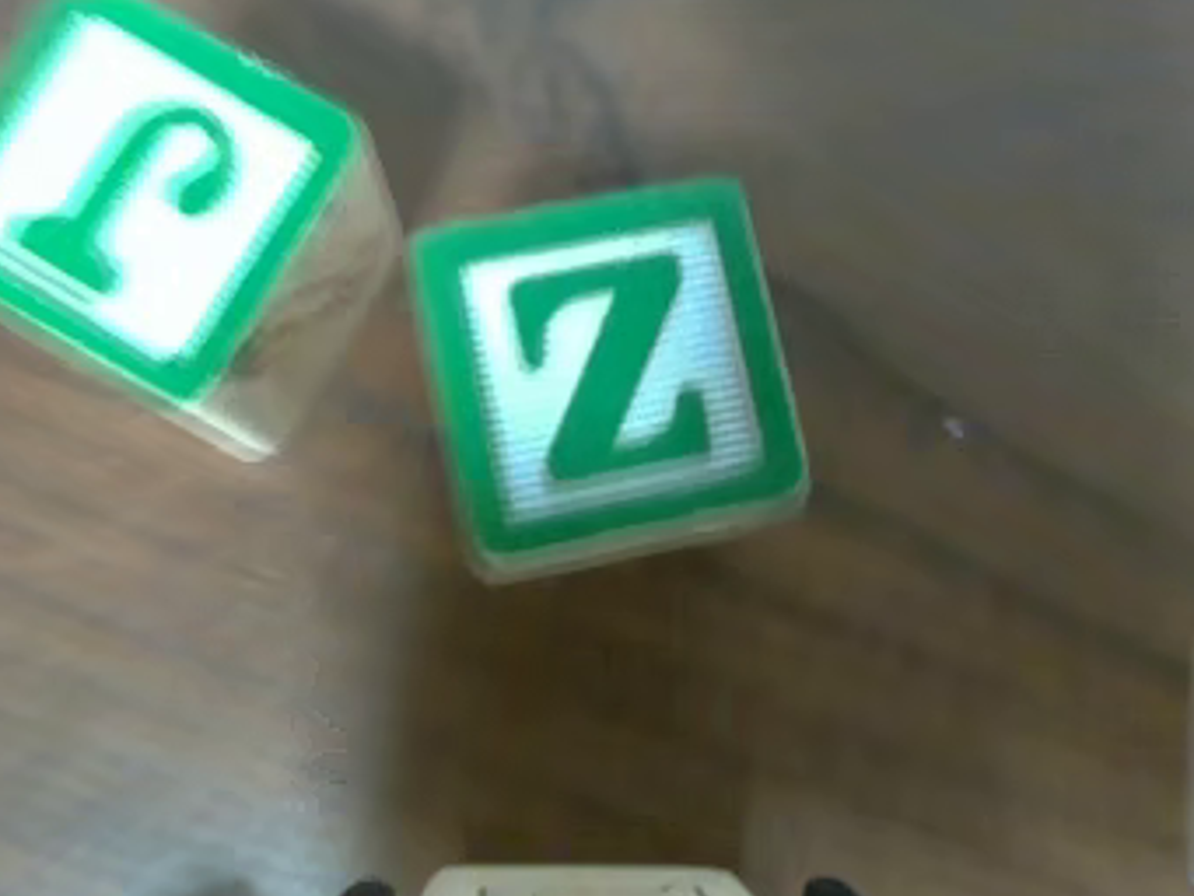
The true width of the block at (614, 397) is 2.9 cm.
The block at (614, 397) lies at roughly 9.7 cm from the camera.
